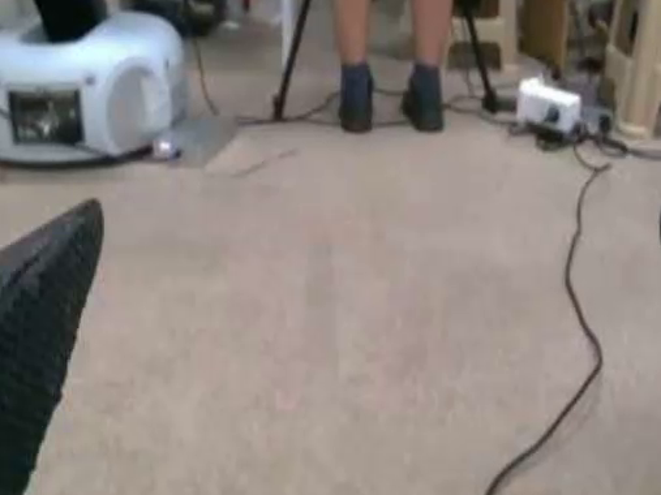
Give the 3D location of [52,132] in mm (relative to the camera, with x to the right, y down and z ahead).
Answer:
(-675, -211, 1524)

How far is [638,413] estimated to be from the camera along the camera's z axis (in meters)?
0.863

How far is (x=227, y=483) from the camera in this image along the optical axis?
0.773 m

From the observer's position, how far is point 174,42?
5.604 feet

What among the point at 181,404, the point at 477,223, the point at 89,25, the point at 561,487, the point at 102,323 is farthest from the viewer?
the point at 89,25

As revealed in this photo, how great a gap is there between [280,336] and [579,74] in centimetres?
167.3

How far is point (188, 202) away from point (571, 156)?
95.2 cm

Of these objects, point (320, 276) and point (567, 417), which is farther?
point (320, 276)

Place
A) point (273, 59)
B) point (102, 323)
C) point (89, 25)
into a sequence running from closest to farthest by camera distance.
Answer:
1. point (102, 323)
2. point (89, 25)
3. point (273, 59)

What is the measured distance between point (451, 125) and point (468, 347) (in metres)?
0.904

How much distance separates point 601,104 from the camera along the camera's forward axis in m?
1.828

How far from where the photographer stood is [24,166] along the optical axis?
160.2 cm

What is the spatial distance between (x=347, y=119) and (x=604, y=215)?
0.721 m

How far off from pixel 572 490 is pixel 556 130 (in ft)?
3.478

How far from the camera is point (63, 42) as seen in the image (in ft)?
5.360

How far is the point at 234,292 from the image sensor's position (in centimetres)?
111.5

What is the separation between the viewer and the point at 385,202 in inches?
54.82

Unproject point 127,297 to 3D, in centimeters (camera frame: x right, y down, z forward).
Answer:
(-35.4, 6.5, 110.3)

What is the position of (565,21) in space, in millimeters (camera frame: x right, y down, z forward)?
(855, -621, 2295)

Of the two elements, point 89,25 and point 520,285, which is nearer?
point 520,285

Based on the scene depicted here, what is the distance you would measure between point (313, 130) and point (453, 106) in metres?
0.454

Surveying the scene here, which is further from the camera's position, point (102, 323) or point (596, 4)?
point (596, 4)

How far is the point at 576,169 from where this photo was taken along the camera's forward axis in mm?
1528
